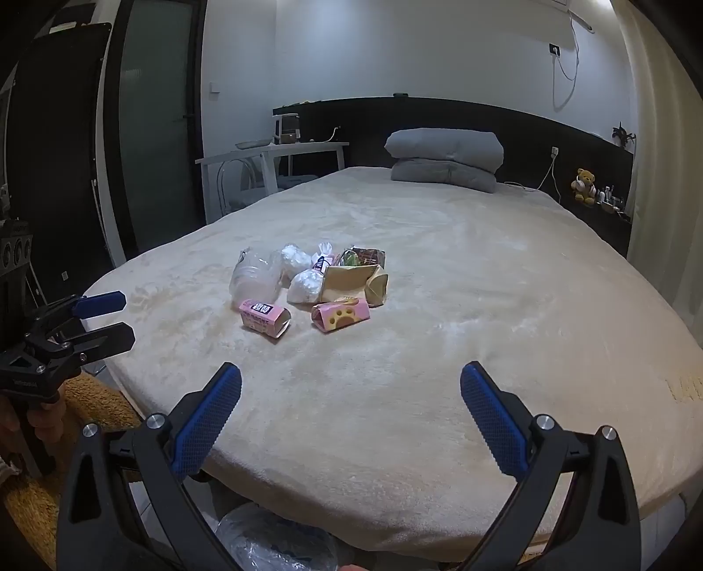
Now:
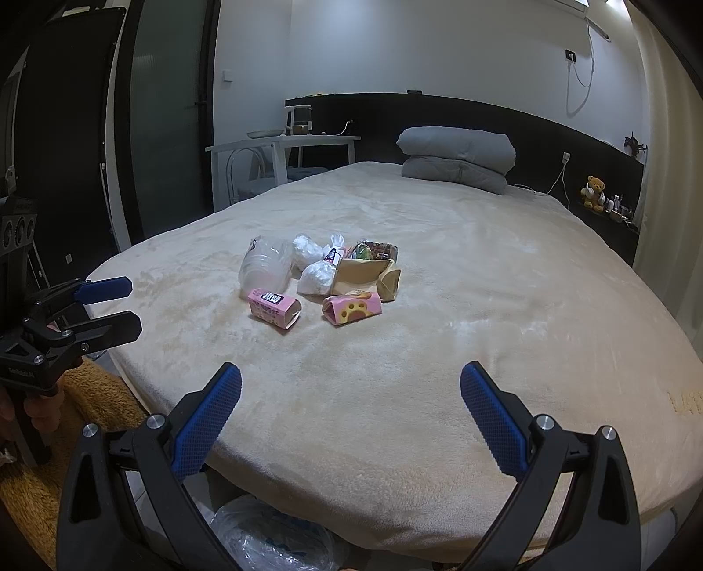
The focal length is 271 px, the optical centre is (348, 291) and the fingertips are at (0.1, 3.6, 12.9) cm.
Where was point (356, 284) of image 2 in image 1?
[344, 291]
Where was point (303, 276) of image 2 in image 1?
[292, 285]
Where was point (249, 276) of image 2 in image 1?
[240, 287]
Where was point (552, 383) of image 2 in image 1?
[543, 379]
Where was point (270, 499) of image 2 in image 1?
[269, 504]
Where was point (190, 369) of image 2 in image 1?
[186, 380]
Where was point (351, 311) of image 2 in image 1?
[339, 318]
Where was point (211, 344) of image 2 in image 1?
[206, 355]
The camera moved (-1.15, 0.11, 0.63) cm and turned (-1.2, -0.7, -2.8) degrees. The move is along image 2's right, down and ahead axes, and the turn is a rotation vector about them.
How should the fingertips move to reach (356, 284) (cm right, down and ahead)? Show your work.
In image 1: (344, 291)
Lens distortion: small
Corrected for the turn = (344, 291) rotated by (1.2, 0.7, 2.8) degrees = (347, 285)
Parallax in x = 347 - 356 = -9 px, too small to triangulate
Depth ≈ 36.0 cm
Right of the camera = (x - centre x) * depth / focal length = (356 - 348) * 36.0 / 271 = 1.1 cm
Down from the camera = (y - centre y) * depth / focal length = (284 - 291) * 36.0 / 271 = -0.9 cm
From the fingertips = (right, down, depth) - fingertips = (1.1, -0.9, 36.0) - (0.1, 3.6, 12.9) = (1.0, -4.5, 23.1) cm
Is that point where the fingertips would close? no
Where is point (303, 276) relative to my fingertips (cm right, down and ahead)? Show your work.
In image 1: (292, 285)
Lens distortion: small
Corrected for the turn = (292, 285) rotated by (1.2, 0.7, 2.8) degrees = (296, 277)
Parallax in x = 296 - 303 = -7 px, too small to triangulate
Depth ≈ 35.3 cm
Right of the camera = (x - centre x) * depth / focal length = (303 - 348) * 35.3 / 271 = -5.9 cm
Down from the camera = (y - centre y) * depth / focal length = (276 - 291) * 35.3 / 271 = -2.0 cm
From the fingertips = (right, down, depth) - fingertips = (-5.9, -2.0, 35.3) - (0.1, 3.6, 12.9) = (-6.0, -5.6, 22.4) cm
Is that point where the fingertips would close? no
